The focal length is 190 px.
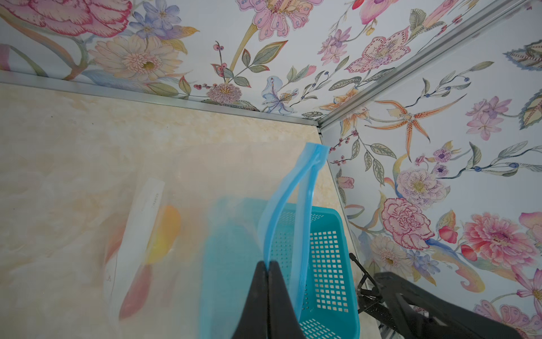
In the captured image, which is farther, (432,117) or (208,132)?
(432,117)

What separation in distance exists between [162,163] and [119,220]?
11.5cm

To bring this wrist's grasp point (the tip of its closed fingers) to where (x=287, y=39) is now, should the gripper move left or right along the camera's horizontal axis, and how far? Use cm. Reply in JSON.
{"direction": "right", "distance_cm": 3.9}

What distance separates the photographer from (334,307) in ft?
1.472

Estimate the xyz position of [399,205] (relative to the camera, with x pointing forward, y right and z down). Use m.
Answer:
(0.623, 0.431, 0.125)

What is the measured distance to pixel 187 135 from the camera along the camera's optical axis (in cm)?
42.9

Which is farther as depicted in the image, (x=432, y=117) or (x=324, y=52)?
(x=432, y=117)

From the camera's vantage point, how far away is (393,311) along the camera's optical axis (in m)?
0.140

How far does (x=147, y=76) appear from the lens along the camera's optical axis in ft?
1.242

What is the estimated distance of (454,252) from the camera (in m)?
0.525

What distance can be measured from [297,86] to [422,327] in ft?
1.715

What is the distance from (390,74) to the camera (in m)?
0.608

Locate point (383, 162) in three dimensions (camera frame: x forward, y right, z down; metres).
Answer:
(0.657, 0.399, -0.008)

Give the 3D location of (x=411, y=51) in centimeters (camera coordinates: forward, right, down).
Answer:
(53.8, 40.7, -30.2)

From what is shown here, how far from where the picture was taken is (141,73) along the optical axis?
0.370 meters

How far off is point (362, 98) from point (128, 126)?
2.304 ft

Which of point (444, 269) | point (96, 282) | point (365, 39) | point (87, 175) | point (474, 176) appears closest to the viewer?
point (96, 282)

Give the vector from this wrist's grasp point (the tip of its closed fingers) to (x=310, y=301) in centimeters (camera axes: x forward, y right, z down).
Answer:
(38.3, 10.7, 27.0)

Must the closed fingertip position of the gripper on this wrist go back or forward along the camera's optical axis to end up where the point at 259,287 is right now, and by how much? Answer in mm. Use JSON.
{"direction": "back", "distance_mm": 20}

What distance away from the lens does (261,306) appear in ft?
0.219

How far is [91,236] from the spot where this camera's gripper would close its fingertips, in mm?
336

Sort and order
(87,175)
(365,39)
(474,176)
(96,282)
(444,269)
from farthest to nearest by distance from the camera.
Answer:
(444,269) > (474,176) > (365,39) > (87,175) > (96,282)

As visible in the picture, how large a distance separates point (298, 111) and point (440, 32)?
1.368ft

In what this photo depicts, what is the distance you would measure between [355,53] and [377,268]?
66.7 cm

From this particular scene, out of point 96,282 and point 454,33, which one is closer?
point 96,282

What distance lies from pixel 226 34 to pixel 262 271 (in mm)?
374

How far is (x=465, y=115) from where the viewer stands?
500mm
